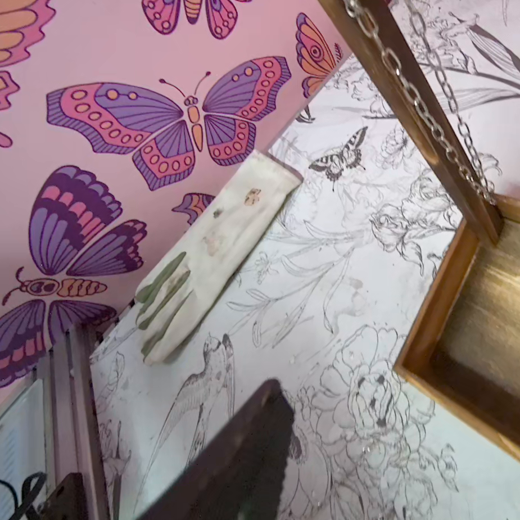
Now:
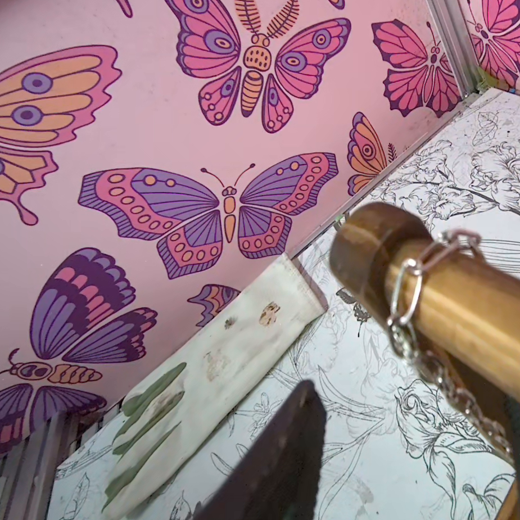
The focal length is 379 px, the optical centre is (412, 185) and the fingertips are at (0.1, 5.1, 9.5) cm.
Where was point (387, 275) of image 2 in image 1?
out of view
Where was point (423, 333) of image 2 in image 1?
out of view
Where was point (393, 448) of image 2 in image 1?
[373, 251]
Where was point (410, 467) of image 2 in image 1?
[387, 258]
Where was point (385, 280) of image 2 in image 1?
out of view
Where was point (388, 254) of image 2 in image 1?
out of view
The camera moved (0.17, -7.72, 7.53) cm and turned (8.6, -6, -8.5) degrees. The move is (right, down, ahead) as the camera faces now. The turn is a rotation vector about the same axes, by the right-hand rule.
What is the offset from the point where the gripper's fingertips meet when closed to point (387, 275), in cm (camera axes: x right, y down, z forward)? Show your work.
Same point in image 1: out of view, so can't triangulate
Depth by eye ≈ 7.9 cm
Right of the camera = (x - centre x) · depth / focal length = (387 - 412) · 7.9 / 379 = -0.5 cm
Down from the camera = (y - centre y) · depth / focal length = (275 - 185) · 7.9 / 379 = 1.9 cm
Offset = (right, down, depth) - fingertips = (-0.5, 1.9, 7.9) - (0.1, 5.1, 9.5) = (-0.6, -3.2, -1.6) cm
Would the fingertips close on that exact spot? no
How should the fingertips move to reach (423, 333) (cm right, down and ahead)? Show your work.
Same point in image 1: out of view, so can't triangulate
Depth by eye ≈ 7.7 cm
Right of the camera ≈ 0.2 cm
Down from the camera ≈ 2.8 cm
Offset = (right, down, depth) - fingertips = (0.2, 2.8, 7.7) - (0.1, 5.1, 9.5) = (0.1, -2.3, -1.8) cm
Would the fingertips close on that exact spot? no
